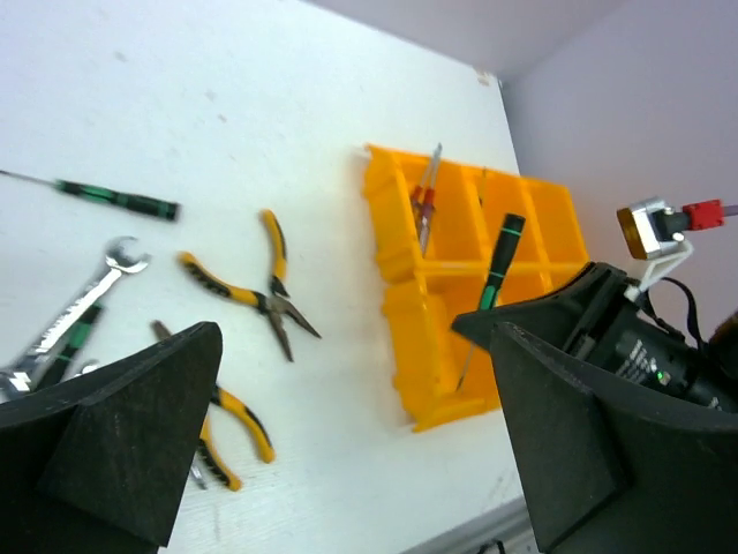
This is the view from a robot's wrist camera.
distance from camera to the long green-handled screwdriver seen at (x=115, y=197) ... 39.8 centimetres
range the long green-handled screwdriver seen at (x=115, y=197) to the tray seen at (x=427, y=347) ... 33.3 centimetres
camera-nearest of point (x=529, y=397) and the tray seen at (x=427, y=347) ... point (x=529, y=397)
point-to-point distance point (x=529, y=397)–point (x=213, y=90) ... 49.8 centimetres
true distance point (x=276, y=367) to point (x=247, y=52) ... 37.2 centimetres
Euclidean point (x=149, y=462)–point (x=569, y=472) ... 9.3 centimetres
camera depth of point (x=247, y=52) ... 53.3 centimetres
